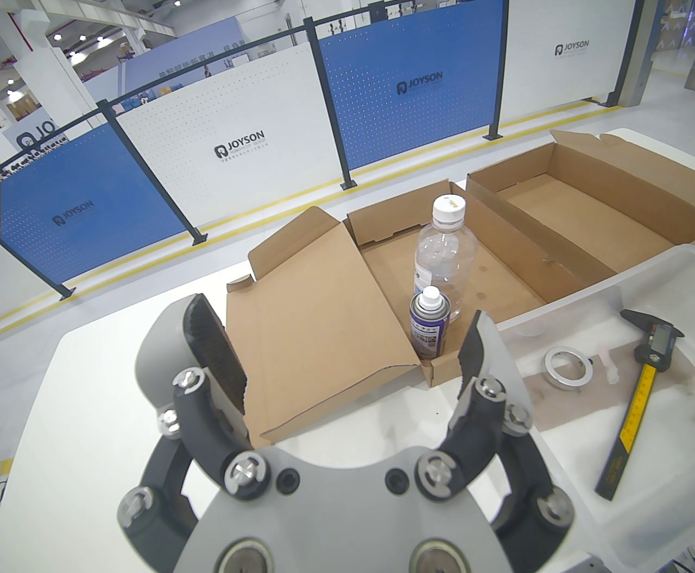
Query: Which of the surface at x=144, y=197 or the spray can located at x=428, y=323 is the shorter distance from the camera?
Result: The spray can located at x=428, y=323
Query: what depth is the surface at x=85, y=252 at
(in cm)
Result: 222.8 centimeters
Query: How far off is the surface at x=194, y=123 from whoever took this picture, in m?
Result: 1.823 meters
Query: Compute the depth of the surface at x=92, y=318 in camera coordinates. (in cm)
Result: 208.1 centimeters
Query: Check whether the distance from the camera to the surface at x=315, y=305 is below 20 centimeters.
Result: No
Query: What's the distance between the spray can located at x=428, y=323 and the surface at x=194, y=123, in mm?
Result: 2333 millimeters
